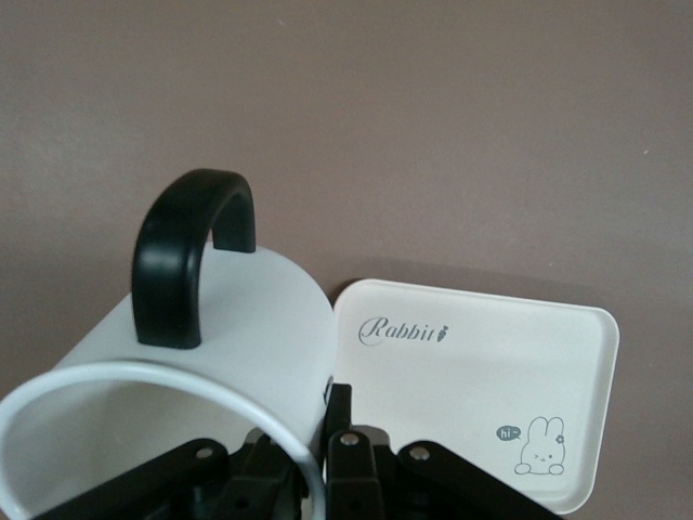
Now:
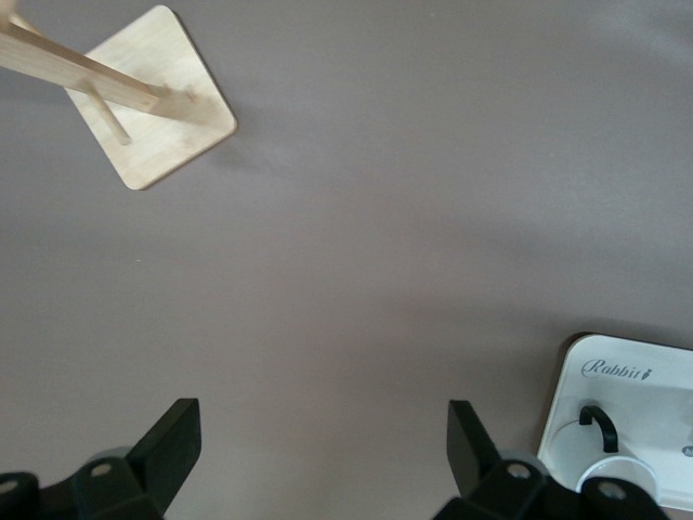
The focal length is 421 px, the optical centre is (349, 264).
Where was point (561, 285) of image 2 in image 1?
[317, 212]
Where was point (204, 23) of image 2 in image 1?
out of view
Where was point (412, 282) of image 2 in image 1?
[83, 211]
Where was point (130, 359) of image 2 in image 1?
out of view
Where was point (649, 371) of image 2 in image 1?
[445, 328]
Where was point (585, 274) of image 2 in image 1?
[347, 196]
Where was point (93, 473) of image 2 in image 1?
on the gripper
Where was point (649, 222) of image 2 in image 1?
[421, 125]
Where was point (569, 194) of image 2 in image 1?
[312, 81]
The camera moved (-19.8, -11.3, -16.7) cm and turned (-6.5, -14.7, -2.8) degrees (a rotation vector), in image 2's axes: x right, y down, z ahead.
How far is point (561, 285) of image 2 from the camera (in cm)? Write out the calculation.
In image 1: (317, 212)
Lens distortion: small
Without the rotation = (317, 212) rotated by (6.5, 14.7, 2.8) degrees = (430, 162)
Parallax in x = 430 - 561 = -131 px
Pixels from centre = 430 - 349 = 81 px
Depth = (focal length * move right - pixels from centre * move ahead) / parallax = (421 * (-19.8) - 81 * (-16.7)) / (-131) = (-8335.8 - (-1352.7)) / (-131) = -6983.1 / (-131) = 53.3 cm
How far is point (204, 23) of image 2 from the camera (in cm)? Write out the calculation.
In image 1: out of view, so can't triangulate
Depth ~ 49.0 cm
